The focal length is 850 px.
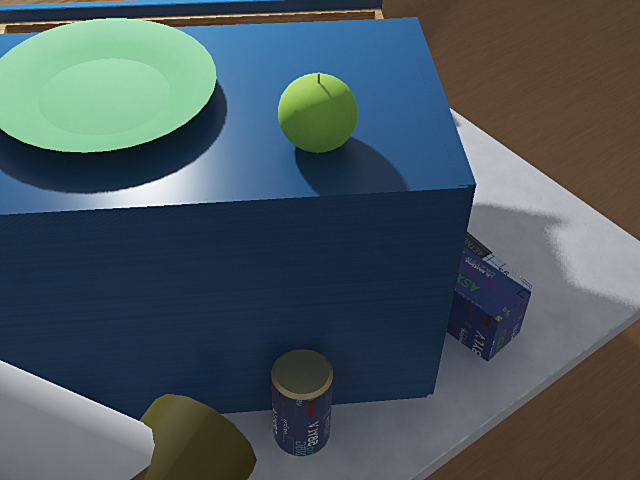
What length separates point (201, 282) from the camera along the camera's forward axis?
0.842m

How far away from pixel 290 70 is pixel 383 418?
419 millimetres

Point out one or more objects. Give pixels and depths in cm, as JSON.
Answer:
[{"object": "box", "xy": [486, 307], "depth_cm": 102.8}, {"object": "plate", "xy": [103, 85], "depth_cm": 88.1}]

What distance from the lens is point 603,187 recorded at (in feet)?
7.860

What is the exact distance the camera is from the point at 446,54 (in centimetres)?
284.6

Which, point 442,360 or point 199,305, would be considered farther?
point 442,360

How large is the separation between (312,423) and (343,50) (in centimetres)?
41.0

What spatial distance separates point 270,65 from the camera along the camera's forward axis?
0.920 m

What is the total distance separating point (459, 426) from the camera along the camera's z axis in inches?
39.57

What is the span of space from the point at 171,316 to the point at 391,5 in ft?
7.892

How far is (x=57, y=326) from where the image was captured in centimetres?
86.5

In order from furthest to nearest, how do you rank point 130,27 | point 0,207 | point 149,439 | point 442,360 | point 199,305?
point 442,360
point 130,27
point 199,305
point 0,207
point 149,439

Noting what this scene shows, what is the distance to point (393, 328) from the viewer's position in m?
0.928

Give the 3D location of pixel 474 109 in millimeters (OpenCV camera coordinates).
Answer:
(478, -403, 2637)

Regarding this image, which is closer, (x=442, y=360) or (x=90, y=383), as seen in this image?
(x=90, y=383)

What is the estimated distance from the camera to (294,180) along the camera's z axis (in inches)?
31.12

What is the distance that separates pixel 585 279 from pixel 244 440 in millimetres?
824

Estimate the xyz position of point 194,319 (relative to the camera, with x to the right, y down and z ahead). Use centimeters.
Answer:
(-13.0, 8.2, 88.1)
